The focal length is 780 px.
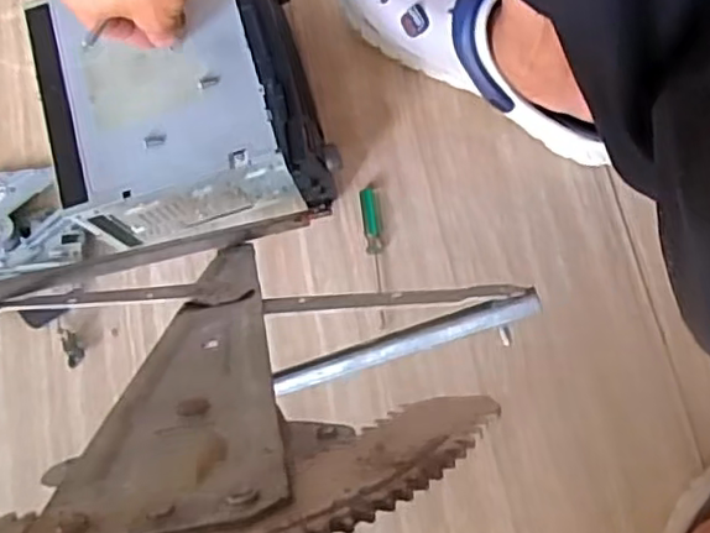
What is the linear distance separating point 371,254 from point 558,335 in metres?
0.160

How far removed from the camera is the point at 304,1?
672 millimetres

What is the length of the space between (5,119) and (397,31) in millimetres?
338

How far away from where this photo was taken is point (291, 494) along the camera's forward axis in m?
0.201

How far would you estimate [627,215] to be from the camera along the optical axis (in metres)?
0.628

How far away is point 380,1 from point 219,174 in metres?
0.196

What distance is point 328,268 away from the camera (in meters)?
0.613

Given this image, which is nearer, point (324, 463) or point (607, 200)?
point (324, 463)

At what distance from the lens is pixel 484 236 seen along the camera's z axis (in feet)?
2.078

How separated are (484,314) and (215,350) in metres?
0.129

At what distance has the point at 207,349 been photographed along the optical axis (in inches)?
13.31

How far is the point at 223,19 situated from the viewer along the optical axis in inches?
21.39

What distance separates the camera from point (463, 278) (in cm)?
62.7

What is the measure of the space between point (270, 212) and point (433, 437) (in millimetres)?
407

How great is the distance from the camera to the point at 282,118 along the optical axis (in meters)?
0.521

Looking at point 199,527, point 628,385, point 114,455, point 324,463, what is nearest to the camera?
point 199,527

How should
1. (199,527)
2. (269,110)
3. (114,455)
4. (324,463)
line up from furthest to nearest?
1. (269,110)
2. (114,455)
3. (324,463)
4. (199,527)

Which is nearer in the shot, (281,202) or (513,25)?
(513,25)

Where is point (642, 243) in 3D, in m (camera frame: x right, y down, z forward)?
(0.231, -0.019, 0.623)

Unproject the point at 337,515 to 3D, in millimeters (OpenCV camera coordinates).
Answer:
(-4, 59, 191)

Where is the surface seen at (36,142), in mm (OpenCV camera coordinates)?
(-265, -104, 648)

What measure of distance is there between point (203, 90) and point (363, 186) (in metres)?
0.155
